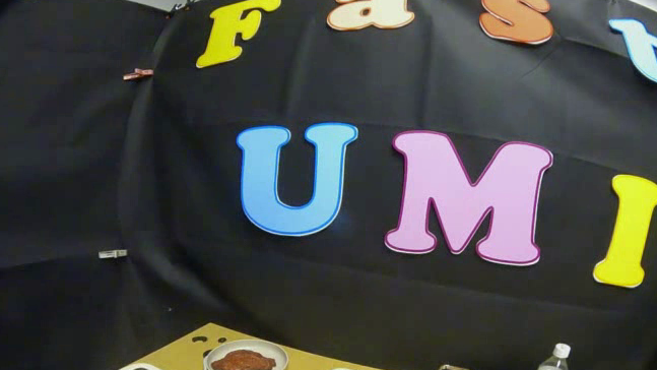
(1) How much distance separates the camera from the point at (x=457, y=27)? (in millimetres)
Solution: Approximately 719 millimetres.
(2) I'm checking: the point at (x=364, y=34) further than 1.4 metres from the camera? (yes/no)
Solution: No
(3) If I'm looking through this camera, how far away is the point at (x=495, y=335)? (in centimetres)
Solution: It's roughly 62.7 centimetres from the lens.
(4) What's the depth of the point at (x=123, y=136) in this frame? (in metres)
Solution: It's about 1.091 metres away.
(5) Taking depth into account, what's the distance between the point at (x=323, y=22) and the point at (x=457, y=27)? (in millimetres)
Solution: Roughly 361 millimetres.
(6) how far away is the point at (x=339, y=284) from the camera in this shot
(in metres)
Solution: It's roughly 0.789 metres from the lens.
